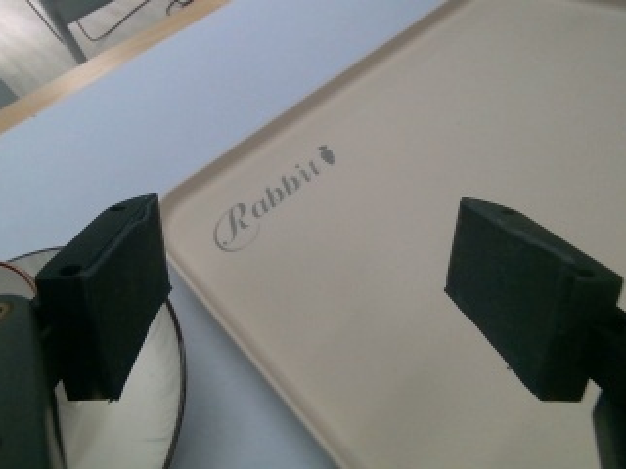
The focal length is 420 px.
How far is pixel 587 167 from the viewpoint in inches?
9.74

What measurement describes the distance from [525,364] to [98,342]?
0.081m

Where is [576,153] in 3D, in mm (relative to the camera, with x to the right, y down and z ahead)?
(150, -47, 255)

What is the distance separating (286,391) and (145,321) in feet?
0.384

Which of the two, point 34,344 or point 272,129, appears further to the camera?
point 272,129

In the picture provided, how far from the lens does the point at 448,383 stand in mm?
188

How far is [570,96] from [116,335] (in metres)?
0.309

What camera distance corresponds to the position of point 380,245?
23.4 centimetres

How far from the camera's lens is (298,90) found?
33.9cm

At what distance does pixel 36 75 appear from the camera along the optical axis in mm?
1853

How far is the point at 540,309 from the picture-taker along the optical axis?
83mm

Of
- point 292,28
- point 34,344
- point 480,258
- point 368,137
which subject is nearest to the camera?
point 34,344

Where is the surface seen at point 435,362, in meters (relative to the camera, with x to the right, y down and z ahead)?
(0.054, 0.057, 0.194)

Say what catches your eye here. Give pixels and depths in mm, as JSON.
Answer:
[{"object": "tray", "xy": [374, 176], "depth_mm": 266}, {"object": "plate", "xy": [171, 385], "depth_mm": 185}]

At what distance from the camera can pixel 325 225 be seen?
0.248 metres

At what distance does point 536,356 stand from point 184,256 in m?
0.204

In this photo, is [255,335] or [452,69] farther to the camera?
[452,69]

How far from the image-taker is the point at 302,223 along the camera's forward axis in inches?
9.88
